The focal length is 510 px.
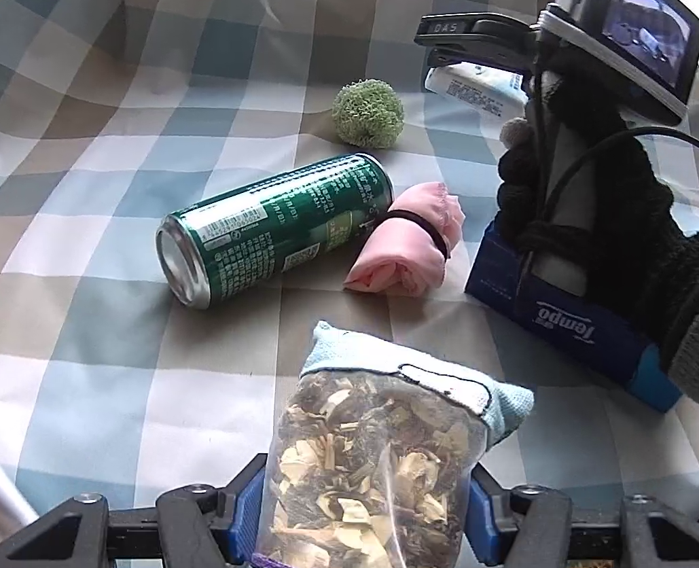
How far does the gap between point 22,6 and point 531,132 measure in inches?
18.94

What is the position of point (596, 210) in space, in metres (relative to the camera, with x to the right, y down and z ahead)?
(0.121, -0.039, 0.229)

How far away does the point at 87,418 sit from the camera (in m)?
0.218

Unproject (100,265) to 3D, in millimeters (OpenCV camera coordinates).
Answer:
(-155, -15, 290)

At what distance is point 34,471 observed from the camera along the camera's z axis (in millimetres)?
193

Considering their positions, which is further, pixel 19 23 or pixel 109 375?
pixel 19 23

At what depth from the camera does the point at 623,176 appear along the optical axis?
0.717ft

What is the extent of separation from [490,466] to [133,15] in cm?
52.6

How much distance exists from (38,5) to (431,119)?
42.9 centimetres

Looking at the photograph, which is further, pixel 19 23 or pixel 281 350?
pixel 19 23

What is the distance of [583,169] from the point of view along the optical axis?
227 mm

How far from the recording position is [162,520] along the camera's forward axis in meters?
0.082

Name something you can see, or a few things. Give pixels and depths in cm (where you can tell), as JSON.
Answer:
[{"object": "black band", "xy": [429, 226]}, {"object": "checked cloth", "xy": [24, 176], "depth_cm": 35.8}, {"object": "green drink can", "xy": [276, 231], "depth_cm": 27.0}, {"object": "blue Tempo tissue pack", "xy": [568, 319], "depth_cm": 28.4}, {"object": "green fuzzy ball", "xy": [367, 112], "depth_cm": 40.4}]

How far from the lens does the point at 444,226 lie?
11.93 inches

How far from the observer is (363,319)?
0.941 feet

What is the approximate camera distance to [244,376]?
0.248 m

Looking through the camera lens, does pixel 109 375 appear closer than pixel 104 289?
Yes

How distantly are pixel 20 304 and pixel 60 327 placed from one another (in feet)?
0.124
